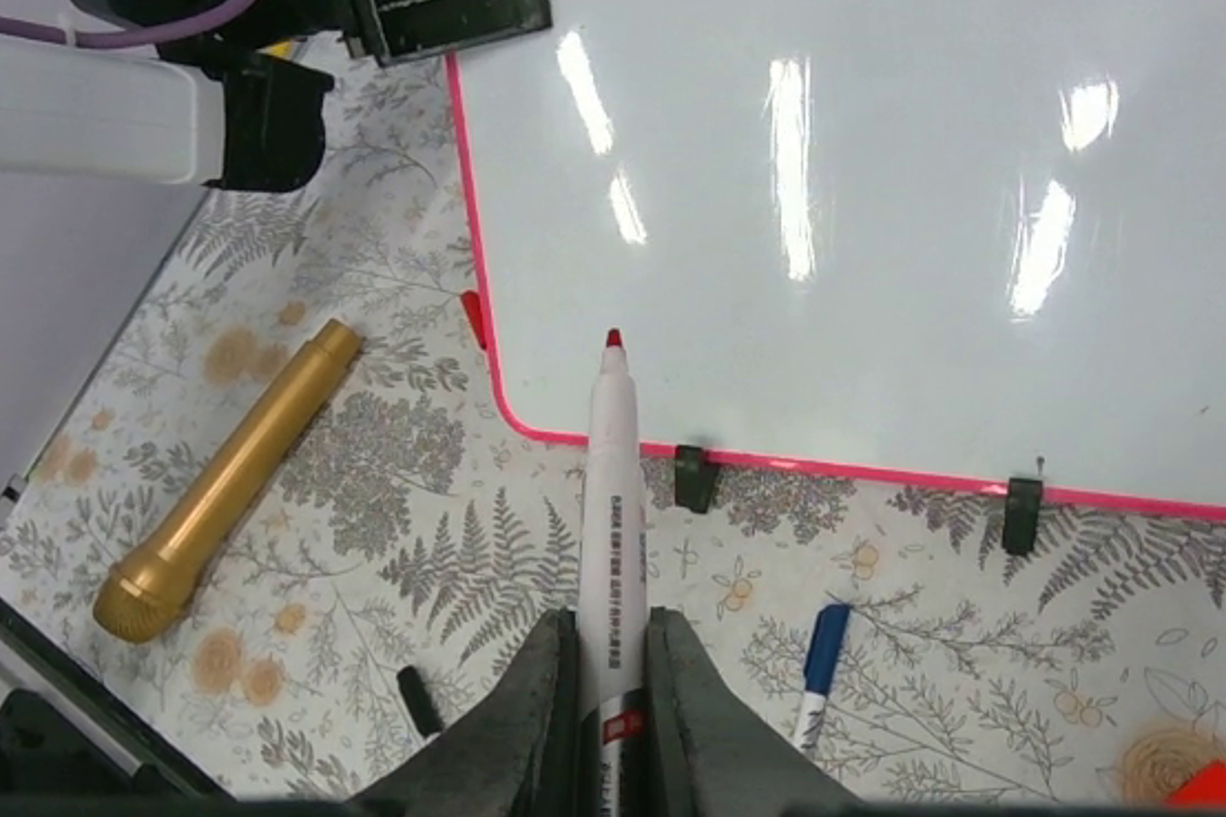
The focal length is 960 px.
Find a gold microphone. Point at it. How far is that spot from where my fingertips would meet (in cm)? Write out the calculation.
Where the fingertips would meet: at (612, 631), depth ≈ 14.9 cm
Gold microphone: at (149, 585), depth ≈ 57.0 cm
Ahead = object depth - fingertip depth = 57.0 - 14.9 = 42.1 cm
Right of the fingertips ≈ -27.9 cm
Down from the fingertips ≈ 2.5 cm
Total distance = sqrt(ahead^2 + right^2 + down^2) = sqrt(42.1^2 + (-27.9)^2 + 2.5^2) = 50.6 cm
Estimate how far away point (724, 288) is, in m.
0.427
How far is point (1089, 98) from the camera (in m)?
0.330
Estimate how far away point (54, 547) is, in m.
0.669
